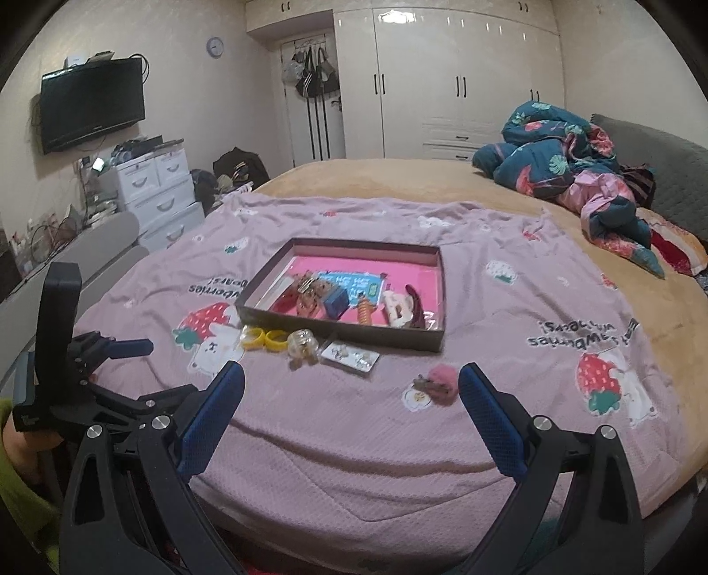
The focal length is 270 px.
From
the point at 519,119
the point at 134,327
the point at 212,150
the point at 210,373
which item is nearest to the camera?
the point at 210,373

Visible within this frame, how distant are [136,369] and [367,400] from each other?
34.8 centimetres

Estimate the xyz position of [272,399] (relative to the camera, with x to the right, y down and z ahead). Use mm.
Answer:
(-90, 124, 284)

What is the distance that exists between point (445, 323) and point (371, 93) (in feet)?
8.784

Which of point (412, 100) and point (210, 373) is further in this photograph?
point (412, 100)

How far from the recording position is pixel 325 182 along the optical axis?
1141 millimetres

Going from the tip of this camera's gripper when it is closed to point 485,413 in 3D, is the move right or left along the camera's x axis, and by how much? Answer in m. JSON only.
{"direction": "right", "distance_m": 0.049}

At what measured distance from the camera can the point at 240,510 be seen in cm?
18.5

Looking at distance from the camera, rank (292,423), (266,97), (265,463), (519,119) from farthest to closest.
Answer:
(266,97) → (519,119) → (292,423) → (265,463)

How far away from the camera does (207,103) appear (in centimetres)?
174.0

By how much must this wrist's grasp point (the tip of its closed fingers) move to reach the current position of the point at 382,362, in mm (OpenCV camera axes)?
(38, 52, 197)

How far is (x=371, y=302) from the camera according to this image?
16.80 inches

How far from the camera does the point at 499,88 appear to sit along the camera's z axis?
1787 millimetres

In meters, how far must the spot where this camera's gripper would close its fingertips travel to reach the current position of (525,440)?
0.086

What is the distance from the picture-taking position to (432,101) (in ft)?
6.762

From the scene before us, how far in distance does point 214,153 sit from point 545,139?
249.4 cm

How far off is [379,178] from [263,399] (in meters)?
1.099

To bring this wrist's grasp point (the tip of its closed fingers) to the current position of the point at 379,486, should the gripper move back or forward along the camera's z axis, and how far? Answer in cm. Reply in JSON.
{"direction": "forward", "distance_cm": 6.8}

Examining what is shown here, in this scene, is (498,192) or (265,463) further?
(498,192)

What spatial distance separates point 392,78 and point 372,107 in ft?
1.219

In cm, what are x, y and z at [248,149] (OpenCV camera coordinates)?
(-110.5, -152.1, 249.7)

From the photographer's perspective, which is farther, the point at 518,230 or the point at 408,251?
the point at 518,230

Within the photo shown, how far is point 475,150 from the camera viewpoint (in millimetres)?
2249

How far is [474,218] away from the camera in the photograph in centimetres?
66.9

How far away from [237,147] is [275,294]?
7.835 feet

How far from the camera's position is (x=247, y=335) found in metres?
0.369

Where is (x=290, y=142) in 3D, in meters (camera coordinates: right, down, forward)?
(-0.793, -1.927, 3.098)
